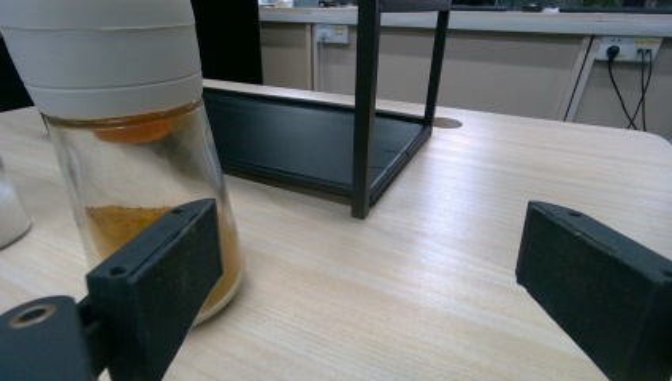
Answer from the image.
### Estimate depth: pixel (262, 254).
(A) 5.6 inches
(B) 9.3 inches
B

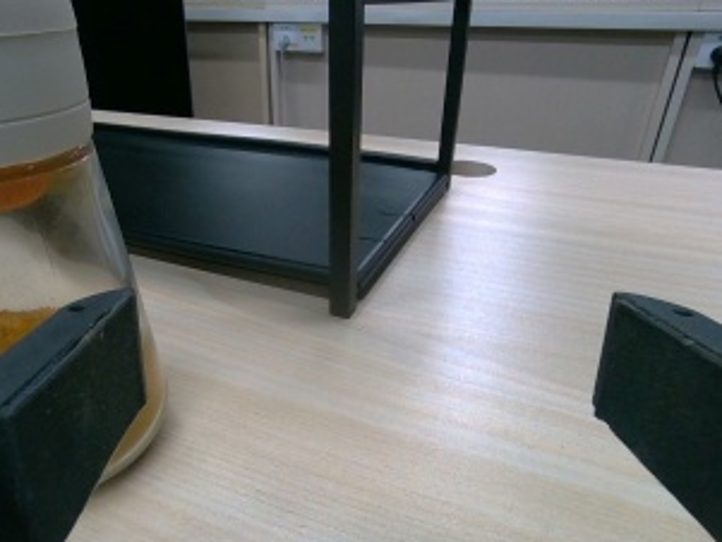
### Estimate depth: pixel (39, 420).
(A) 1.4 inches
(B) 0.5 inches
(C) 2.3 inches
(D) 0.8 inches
C

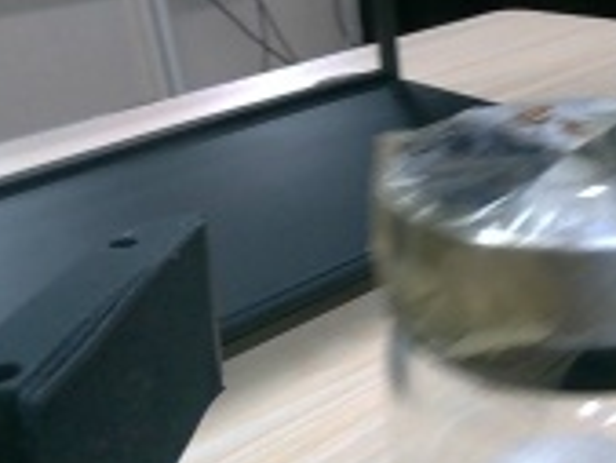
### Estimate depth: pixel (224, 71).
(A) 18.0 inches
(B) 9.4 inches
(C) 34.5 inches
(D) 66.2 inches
D

